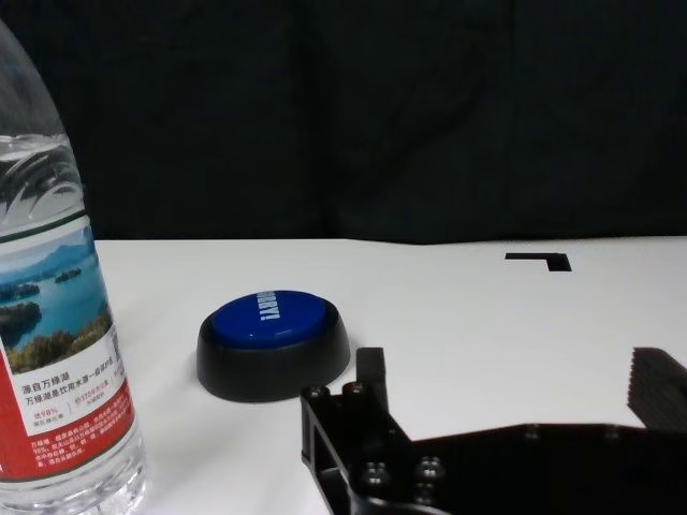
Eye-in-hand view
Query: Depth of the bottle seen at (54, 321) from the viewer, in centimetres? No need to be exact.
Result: 22 centimetres
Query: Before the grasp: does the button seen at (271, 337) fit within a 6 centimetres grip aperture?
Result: no
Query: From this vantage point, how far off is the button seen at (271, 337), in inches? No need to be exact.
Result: 13 inches
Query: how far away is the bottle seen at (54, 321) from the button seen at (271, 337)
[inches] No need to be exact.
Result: 5 inches
